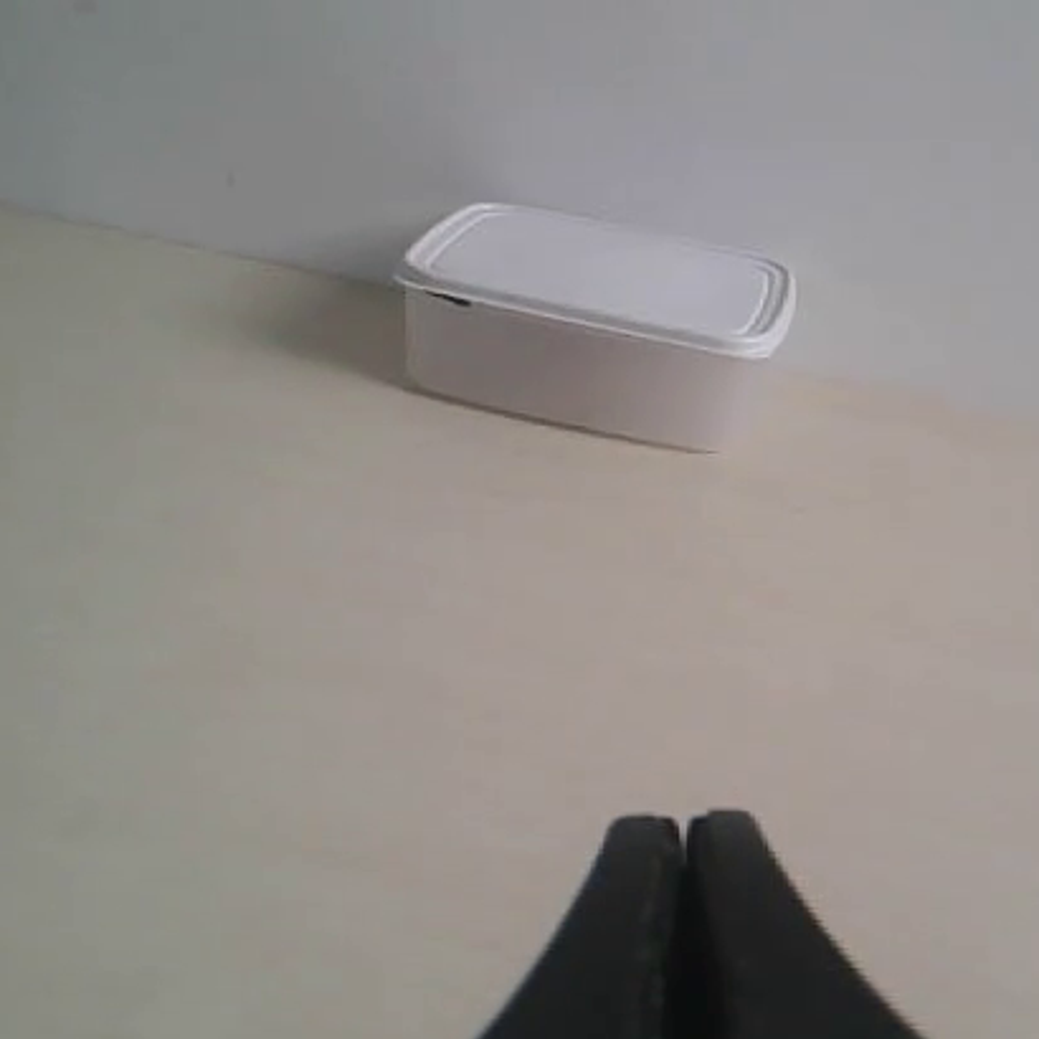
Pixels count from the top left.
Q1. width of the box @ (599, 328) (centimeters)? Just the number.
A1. 17.4

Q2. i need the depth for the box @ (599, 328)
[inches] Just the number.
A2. 22.8

